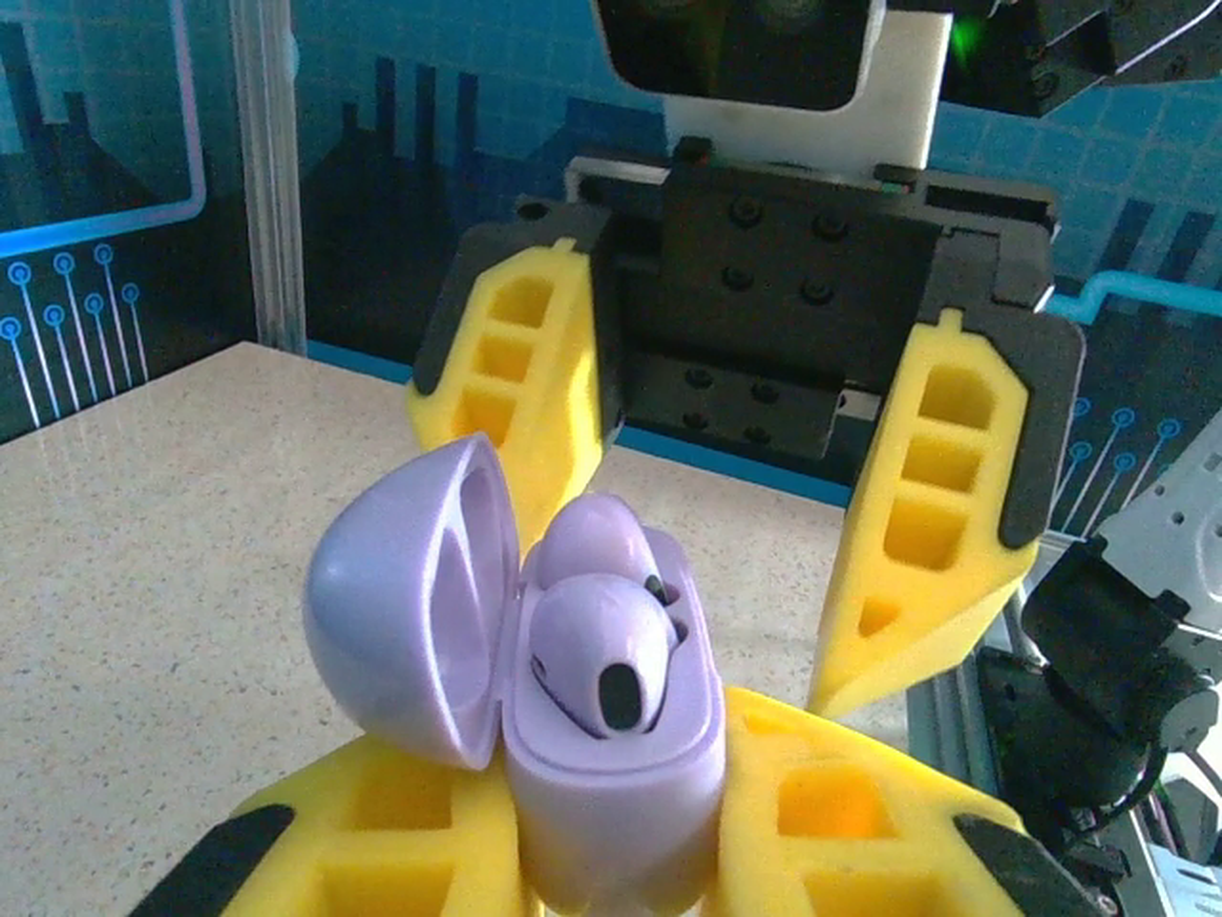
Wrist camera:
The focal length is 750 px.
distance the earbud at <604, 639> to the lavender charging case at <422, 597> = 15 millimetres
the earbud at <604, 639> distance from lens = 62 millimetres
estimated width of the earbud at <604, 639> = 13 millimetres
distance camera to the lavender charging case = 58 millimetres
